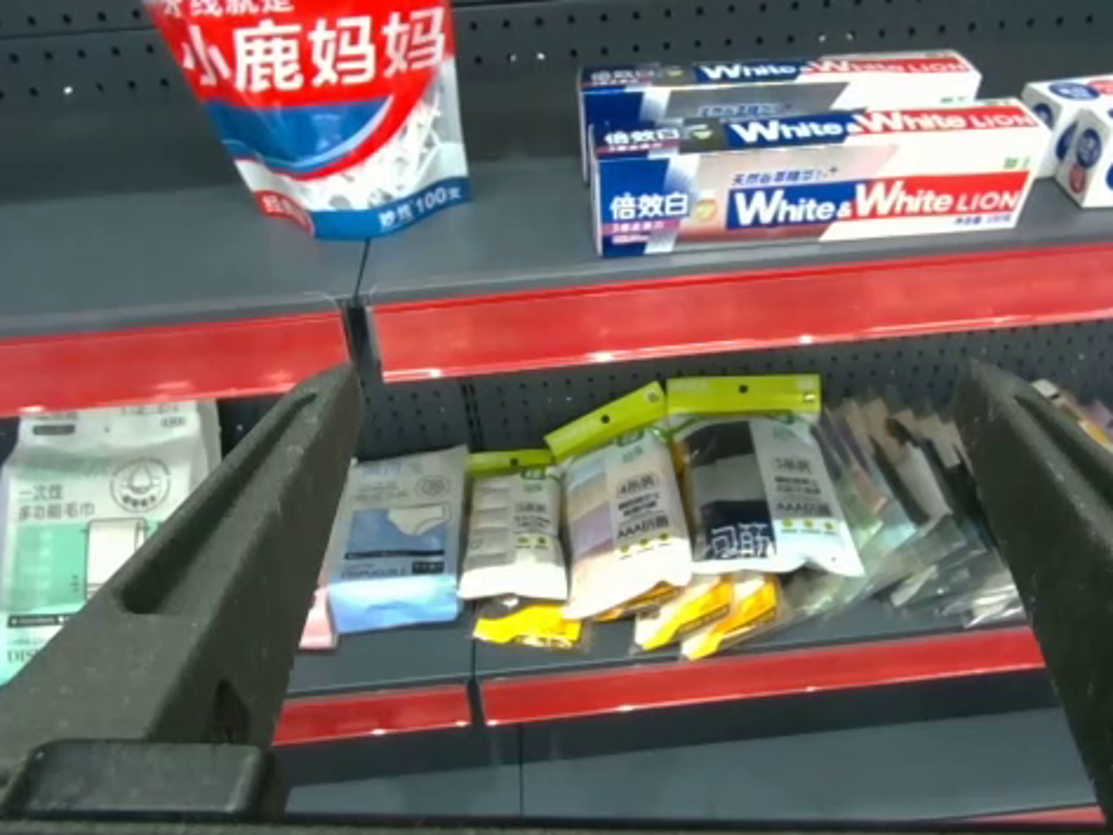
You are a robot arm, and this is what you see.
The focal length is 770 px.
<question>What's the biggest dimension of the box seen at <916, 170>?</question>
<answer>22.0 cm.</answer>
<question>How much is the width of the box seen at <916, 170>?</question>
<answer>6.3 cm.</answer>
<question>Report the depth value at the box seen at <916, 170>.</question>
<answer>38.2 cm.</answer>
